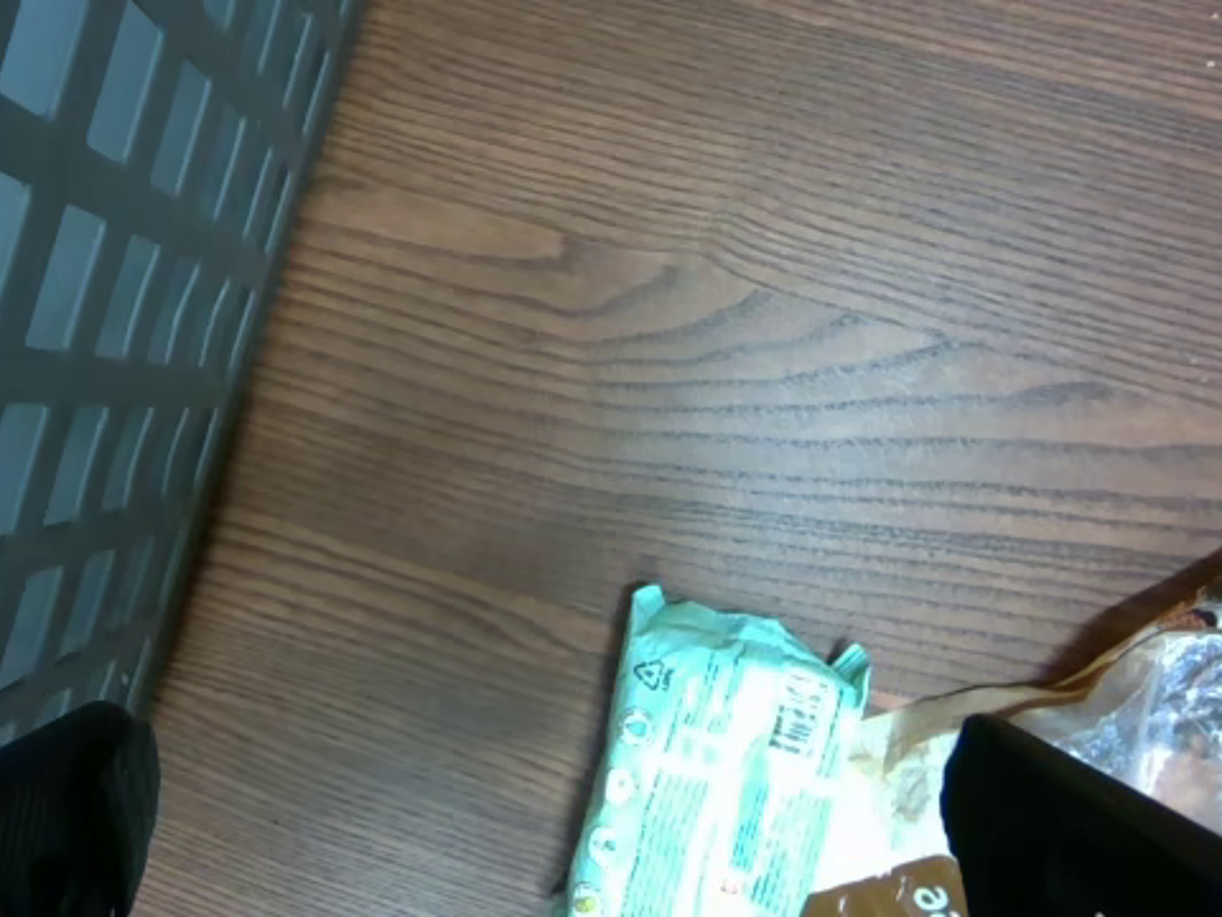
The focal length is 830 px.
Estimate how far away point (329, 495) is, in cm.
28.8
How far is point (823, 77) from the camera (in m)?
0.274
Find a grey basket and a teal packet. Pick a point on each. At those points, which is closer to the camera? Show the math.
Grey basket: pixel (16, 166), depth ≈ 13.0 cm
Teal packet: pixel (734, 714), depth ≈ 25.7 cm
Depths: 13.0 < 25.7
Closer to the camera: grey basket
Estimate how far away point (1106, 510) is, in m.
0.271
